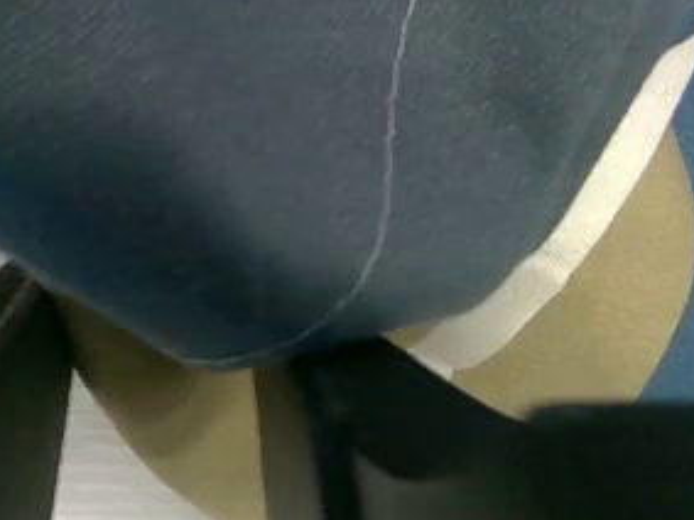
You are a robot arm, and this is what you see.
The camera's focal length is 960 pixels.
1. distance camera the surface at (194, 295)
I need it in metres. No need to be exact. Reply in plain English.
Seen from the camera, the surface at (194, 295) lies at a depth of 0.10 metres.
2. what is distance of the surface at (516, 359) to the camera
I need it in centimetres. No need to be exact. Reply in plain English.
In this image, the depth of the surface at (516, 359) is roughly 16 centimetres.
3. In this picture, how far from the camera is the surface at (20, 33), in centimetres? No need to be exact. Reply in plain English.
The camera sees the surface at (20, 33) at a depth of 8 centimetres.
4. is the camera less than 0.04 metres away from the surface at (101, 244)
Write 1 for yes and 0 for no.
0
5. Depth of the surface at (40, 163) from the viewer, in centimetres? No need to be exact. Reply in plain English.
The distance from the camera to the surface at (40, 163) is 9 centimetres.
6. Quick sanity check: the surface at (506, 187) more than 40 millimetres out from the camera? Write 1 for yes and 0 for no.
1
